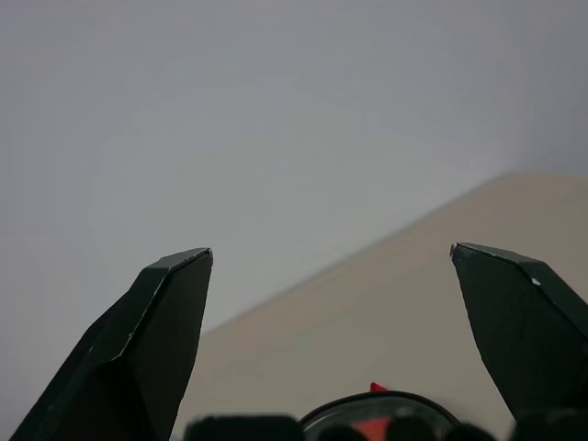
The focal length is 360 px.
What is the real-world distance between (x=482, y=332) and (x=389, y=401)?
18.1 centimetres

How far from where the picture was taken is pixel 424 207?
63.2cm

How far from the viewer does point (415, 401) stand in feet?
0.778

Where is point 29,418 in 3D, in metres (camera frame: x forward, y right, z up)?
(0.054, -0.039, -0.030)

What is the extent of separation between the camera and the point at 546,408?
67 mm

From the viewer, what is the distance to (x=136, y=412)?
0.062 metres

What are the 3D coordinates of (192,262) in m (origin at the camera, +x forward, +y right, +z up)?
(0.087, -0.023, -0.010)

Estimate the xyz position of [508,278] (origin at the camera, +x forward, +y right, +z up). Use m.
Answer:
(0.077, 0.047, -0.013)

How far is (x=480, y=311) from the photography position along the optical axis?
88 mm

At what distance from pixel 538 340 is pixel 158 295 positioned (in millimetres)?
73

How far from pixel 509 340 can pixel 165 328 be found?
72 mm

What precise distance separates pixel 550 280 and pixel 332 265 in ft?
1.932

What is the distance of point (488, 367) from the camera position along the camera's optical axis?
0.085m

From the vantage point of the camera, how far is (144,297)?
0.068 meters

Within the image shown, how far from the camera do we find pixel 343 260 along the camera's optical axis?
2.122 ft

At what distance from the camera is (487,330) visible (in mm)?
85

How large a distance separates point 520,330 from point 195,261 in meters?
0.073
